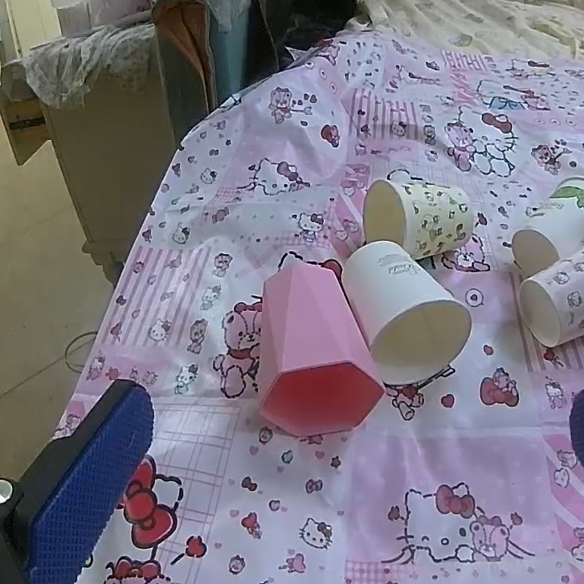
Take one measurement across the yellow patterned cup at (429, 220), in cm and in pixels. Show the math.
Real size: about 9.1 cm
Opposite edges: (364, 201), (471, 233)
Size in pixels = sqrt((471 - 364)^2 + (233 - 201)^2) = 112 px
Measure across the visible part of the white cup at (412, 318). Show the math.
Real size: about 9.8 cm
Opposite edges: (379, 240), (436, 372)
Size in pixels = sqrt((436 - 379)^2 + (372 - 240)^2) = 144 px
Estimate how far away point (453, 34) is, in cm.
100.3
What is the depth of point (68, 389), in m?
0.862
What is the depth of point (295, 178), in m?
0.493
